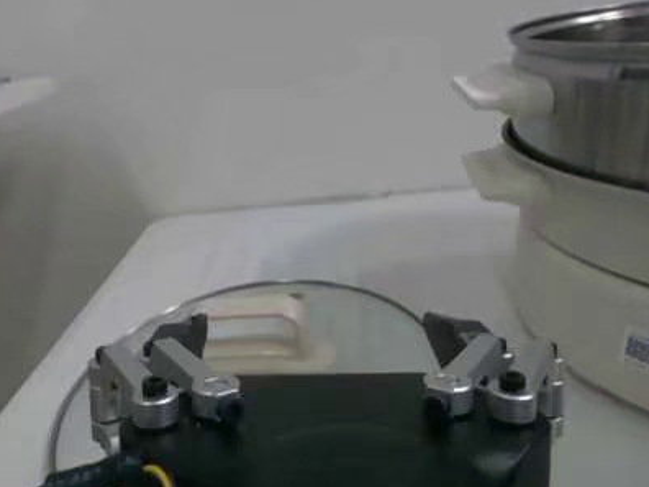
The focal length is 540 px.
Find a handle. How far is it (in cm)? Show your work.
Pixel: (507, 91)
Edges: (456, 90), (551, 90)
Size in pixels = 551 - 456 = 95 px
Actual size ~ 5.8 cm
Depth = focal length * actual size / size in pixels = 540 * 5.8 / 95 = 33.0 cm
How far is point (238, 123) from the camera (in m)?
0.705
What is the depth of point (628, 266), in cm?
29.6
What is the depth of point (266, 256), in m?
0.597
